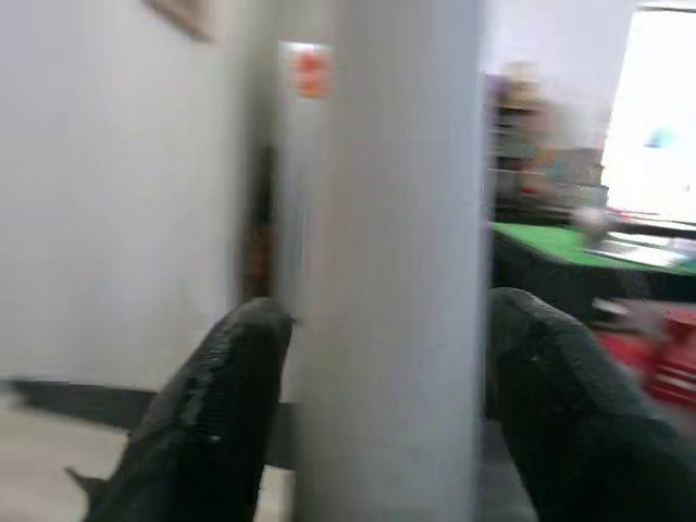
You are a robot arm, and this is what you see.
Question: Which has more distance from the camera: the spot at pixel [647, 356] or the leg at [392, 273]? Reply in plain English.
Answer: Comparing how far the leg at [392, 273] and the spot at pixel [647, 356] are from the camera, the farther is the spot at pixel [647, 356].

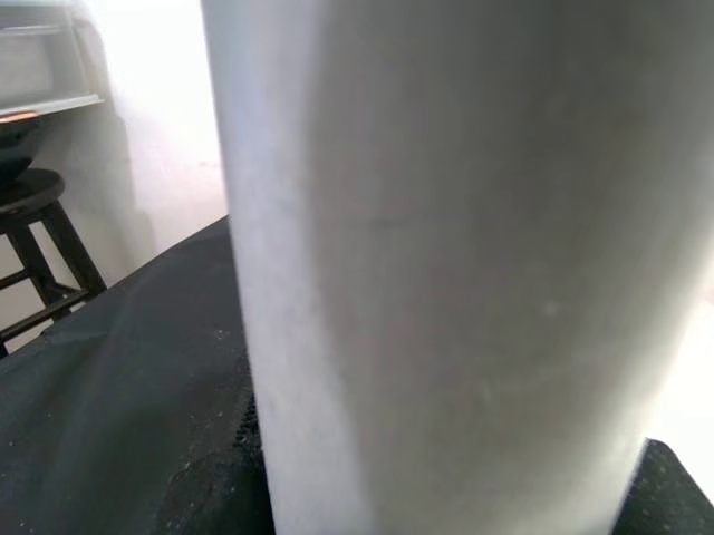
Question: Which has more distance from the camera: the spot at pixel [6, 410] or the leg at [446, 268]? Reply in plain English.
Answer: Comparing how far the leg at [446, 268] and the spot at pixel [6, 410] are from the camera, the farther is the spot at pixel [6, 410].

